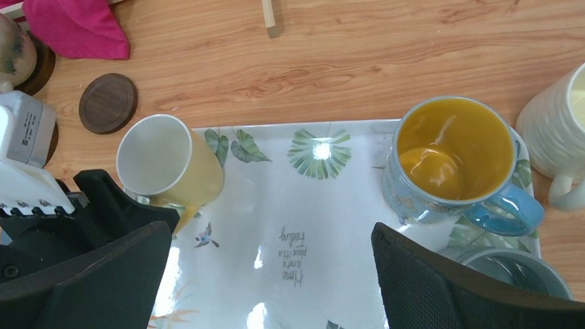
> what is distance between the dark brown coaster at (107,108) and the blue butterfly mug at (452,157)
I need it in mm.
438
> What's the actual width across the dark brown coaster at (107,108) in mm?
89
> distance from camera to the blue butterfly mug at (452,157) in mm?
348
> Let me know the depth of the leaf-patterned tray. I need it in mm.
367
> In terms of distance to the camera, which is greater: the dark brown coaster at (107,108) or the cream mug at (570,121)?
dark brown coaster
